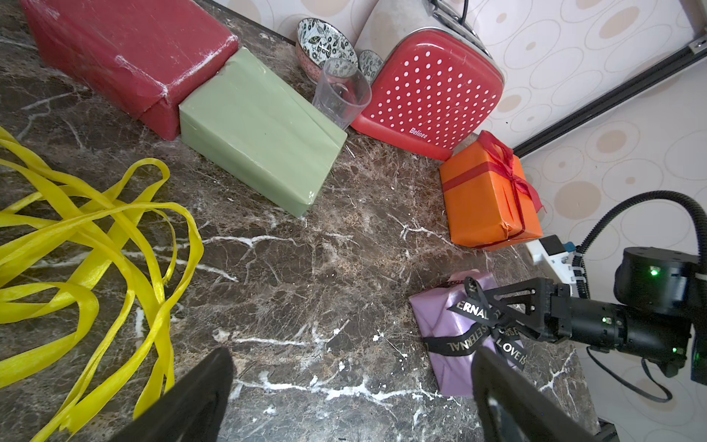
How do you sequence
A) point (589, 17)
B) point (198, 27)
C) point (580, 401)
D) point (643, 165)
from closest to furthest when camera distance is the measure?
point (198, 27)
point (589, 17)
point (580, 401)
point (643, 165)

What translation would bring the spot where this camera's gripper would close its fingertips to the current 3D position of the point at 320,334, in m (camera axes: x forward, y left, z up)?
(0.223, 0.038, -0.086)

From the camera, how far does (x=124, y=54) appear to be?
0.237 m

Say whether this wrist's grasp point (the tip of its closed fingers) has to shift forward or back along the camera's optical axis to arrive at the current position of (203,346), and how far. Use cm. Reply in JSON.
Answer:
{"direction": "forward", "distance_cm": 16.0}

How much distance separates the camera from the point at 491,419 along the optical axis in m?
0.083

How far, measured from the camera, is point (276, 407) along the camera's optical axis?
0.270 m

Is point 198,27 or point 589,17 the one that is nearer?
point 198,27

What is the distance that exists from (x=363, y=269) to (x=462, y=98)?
1.074 feet

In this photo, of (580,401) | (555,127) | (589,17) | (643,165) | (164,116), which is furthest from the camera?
(555,127)

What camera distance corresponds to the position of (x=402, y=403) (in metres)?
0.344

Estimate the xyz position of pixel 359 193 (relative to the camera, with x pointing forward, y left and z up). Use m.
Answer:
(0.431, -0.015, 0.044)

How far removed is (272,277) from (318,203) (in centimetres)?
12.6

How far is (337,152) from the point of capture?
0.351m

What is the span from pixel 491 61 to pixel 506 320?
0.385 metres

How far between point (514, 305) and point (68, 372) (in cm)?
54.4

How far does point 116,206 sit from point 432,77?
43.7cm

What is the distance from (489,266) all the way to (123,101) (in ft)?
2.166

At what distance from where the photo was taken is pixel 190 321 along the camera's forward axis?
257 millimetres

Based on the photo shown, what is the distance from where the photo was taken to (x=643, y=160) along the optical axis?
1.992 ft

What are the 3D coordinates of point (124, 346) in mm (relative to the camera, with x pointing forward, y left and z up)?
(226, 207, -108)

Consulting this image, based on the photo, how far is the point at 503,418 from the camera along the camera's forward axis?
7.8 centimetres

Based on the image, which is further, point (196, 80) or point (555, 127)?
point (555, 127)

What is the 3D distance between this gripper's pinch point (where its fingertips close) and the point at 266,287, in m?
0.235

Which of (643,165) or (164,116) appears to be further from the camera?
(643,165)

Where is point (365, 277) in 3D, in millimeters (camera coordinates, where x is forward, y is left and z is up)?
(380, -23, -82)

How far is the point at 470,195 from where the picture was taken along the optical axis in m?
0.487

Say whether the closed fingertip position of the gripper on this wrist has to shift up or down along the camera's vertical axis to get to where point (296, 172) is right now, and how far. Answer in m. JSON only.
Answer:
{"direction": "up", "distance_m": 0.106}
